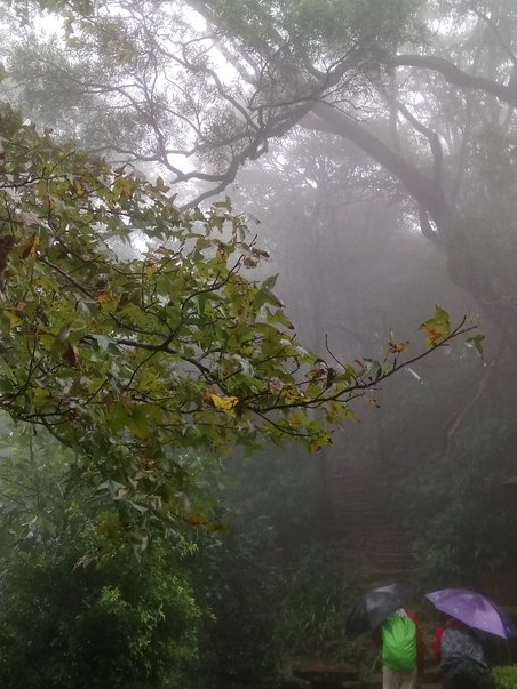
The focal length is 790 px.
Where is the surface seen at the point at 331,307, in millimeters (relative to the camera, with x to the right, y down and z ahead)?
(2105, -1066, 23377)

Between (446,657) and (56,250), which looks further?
(446,657)

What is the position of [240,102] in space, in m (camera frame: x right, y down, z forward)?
(-0.37, -4.89, 16.10)

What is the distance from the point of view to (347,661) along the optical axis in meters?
11.5

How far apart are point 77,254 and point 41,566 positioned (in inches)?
128

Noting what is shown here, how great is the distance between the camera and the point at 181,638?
6259mm

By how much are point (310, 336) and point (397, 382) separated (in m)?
2.72

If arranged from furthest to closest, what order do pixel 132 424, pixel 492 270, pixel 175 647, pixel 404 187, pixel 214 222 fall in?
pixel 404 187, pixel 492 270, pixel 175 647, pixel 214 222, pixel 132 424

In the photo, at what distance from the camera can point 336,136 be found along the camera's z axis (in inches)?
870

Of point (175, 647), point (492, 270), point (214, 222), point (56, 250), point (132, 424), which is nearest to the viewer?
point (132, 424)

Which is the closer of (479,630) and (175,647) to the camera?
(175,647)

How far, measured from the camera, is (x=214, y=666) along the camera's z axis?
30.7 ft

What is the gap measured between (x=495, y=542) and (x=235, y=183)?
1475 cm

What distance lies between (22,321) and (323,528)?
48.0ft

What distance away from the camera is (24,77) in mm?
12941

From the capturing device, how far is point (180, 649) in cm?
608

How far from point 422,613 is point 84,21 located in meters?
10.6

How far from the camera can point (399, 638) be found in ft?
25.7

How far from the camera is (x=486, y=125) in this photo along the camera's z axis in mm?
18286

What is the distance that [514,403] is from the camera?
1592 cm

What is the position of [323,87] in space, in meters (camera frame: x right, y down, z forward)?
(1.00, -4.05, 12.67)

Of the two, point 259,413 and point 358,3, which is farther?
point 358,3

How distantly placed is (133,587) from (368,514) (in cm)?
1298
